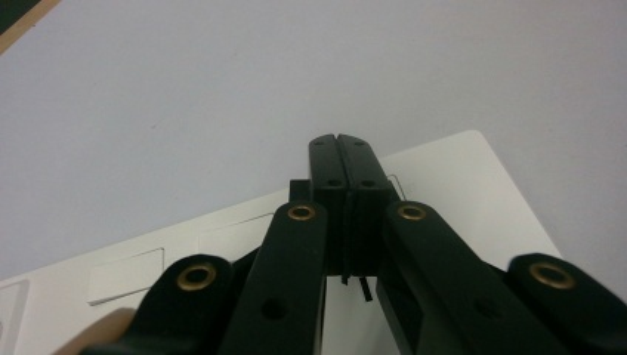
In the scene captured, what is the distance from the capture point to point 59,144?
200 millimetres

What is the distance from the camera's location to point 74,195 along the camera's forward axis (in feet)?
0.577

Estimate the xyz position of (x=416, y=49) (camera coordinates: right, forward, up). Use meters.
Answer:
(0.055, 0.168, 0.067)

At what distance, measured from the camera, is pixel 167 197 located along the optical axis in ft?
0.524

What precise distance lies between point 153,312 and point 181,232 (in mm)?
72

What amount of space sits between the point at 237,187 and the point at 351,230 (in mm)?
81

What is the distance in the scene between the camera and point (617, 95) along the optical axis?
0.428ft

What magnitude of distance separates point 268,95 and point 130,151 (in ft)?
0.280

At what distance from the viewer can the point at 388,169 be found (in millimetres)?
111

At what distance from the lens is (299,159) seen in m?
0.153

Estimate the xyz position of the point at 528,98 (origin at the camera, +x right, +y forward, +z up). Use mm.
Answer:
(95, 139, 34)

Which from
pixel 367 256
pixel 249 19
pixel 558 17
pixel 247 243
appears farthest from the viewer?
pixel 249 19

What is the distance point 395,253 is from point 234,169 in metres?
0.106

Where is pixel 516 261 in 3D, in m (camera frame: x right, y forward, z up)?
(0.040, 0.062, -0.016)

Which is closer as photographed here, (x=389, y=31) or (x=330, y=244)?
(x=330, y=244)

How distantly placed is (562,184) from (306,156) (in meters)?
0.103

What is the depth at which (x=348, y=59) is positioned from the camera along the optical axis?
0.579 ft

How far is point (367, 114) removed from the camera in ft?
0.510

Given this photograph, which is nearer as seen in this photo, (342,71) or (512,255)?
(512,255)

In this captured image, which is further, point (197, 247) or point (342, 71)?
point (342, 71)

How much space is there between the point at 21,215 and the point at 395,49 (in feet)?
0.745

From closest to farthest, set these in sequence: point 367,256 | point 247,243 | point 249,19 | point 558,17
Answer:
point 367,256, point 247,243, point 558,17, point 249,19

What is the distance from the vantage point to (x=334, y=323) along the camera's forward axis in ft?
0.305
